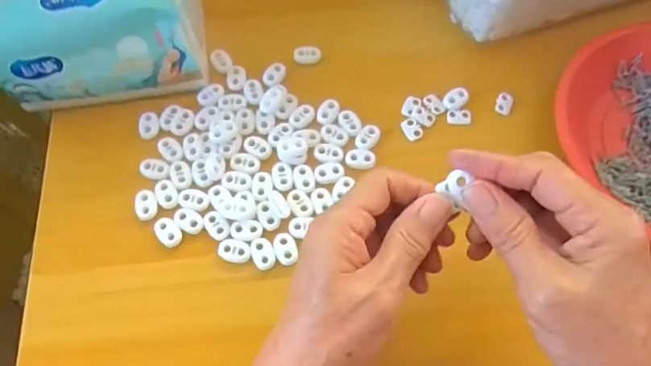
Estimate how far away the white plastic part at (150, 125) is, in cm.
38.4
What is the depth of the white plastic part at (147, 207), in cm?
35.2
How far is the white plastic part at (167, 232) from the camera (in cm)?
34.5
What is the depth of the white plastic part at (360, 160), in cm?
36.8
